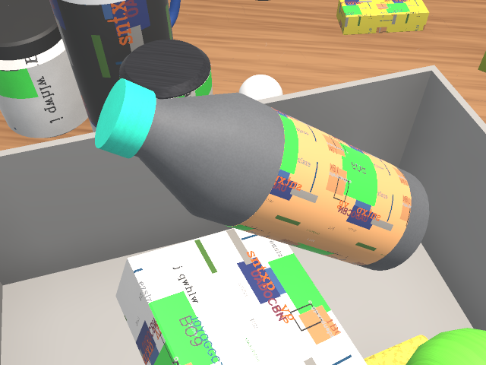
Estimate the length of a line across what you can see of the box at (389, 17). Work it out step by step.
Real size: about 9.4 cm
Opposite edges: (336, 17), (427, 17)
Apparent size = 427 - 336 = 91 px
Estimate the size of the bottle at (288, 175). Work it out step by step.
Real size: about 17.1 cm
Opposite edges: (99, 117), (427, 219)
Apparent size = sqrt((427 - 99)^2 + (219 - 117)^2) = 343 px
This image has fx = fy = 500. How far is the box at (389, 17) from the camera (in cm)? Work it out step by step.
Depth = focal length * real size / apparent size = 500 * 9.4 / 91 = 51.6 cm
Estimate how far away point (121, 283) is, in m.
0.24
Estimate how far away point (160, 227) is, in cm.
34.3
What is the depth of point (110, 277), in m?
0.34
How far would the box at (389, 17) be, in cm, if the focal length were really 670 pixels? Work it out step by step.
Depth = focal length * real size / apparent size = 670 * 9.4 / 91 = 69.2 cm
